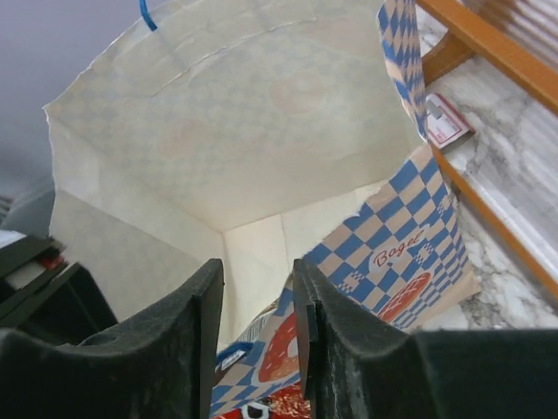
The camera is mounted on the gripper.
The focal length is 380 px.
How far off is pixel (188, 98) from pixel (376, 213)?
Options: 31 cm | 22 cm
22 cm
Tell me the distance between the camera and pixel (302, 268).
Options: 3 cm | 13 cm | 5 cm | 8 cm
13 cm
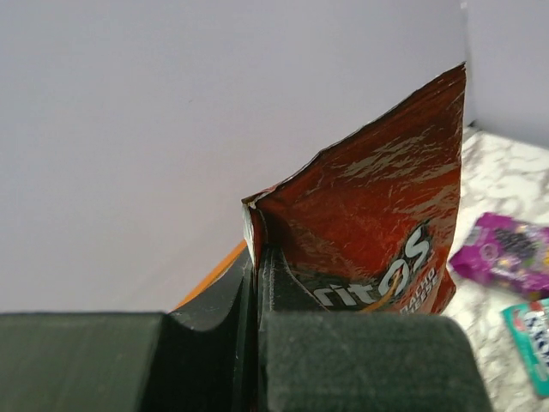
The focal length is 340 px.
How far off is pixel (337, 58) from pixel (487, 183)?
Options: 15 cm | 26 cm | 46 cm
46 cm
Tell me the distance between the camera and pixel (15, 219).
Options: 50 cm | 93 cm
50 cm
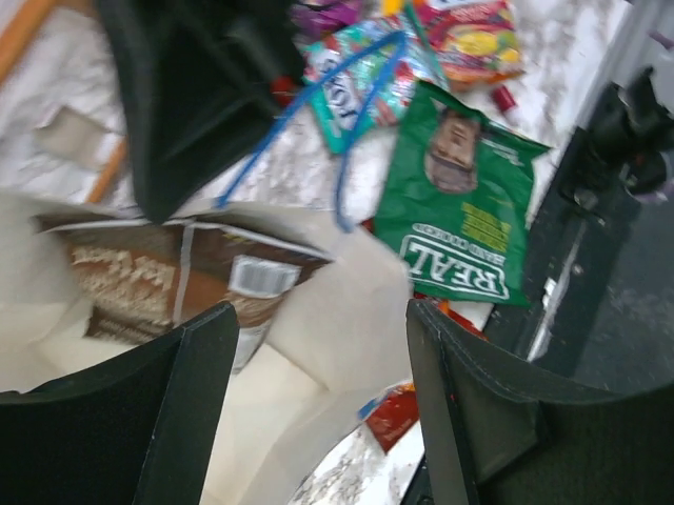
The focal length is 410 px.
How far off is pixel (453, 23) from pixel (127, 336)?
Options: 36 cm | 53 cm | 25 cm | 17 cm
53 cm
Tell me the distance between the camera and pixel (78, 320).
Options: 43 cm | 104 cm | 67 cm
43 cm
